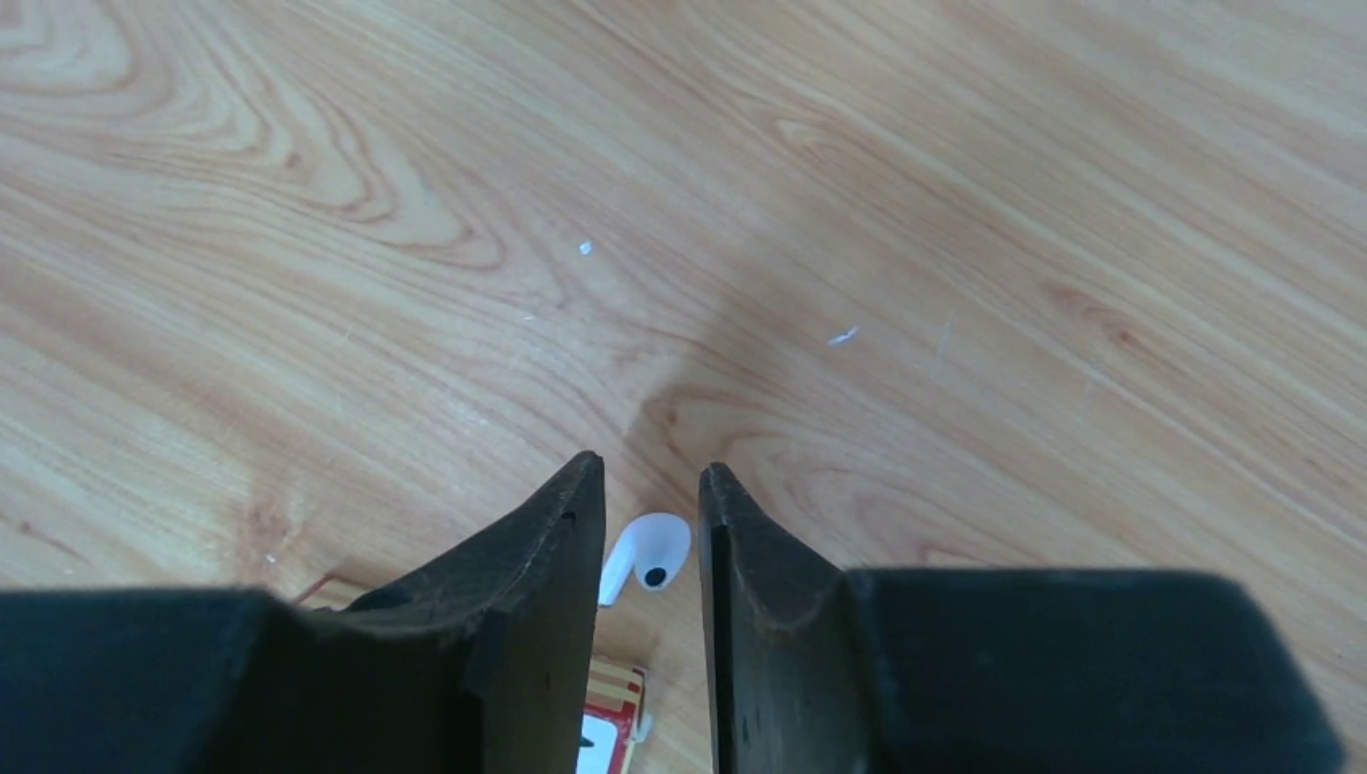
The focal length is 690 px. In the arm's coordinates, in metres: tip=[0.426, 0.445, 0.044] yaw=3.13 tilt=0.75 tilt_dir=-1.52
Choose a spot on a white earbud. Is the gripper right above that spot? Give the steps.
White earbud: at (645, 557)
Where the gripper would land: (658, 445)
Offset right in the picture ≈ -0.004 m
Offset up in the picture ≈ -0.029 m
Picture right, in the arm's axes = (cos(yaw), sin(yaw)) = (cos(3.13), sin(3.13)) = (-1.000, 0.012)
Picture up, in the arm's axes = (-sin(yaw), cos(yaw)) = (-0.012, -1.000)
Move = offset right * picture right + offset up * picture up = -0.004 * (-1.000, 0.012) + (-0.029) * (-0.012, -1.000) = (0.004, 0.029) m
Goal = tip + move = (0.426, 0.445) + (0.004, 0.029) = (0.430, 0.474) m
Length of the move = sqrt(0.004^2 + 0.029^2) = 0.029 m
Lined up (within 0.02 m)? 0.029 >= 0.02, so no
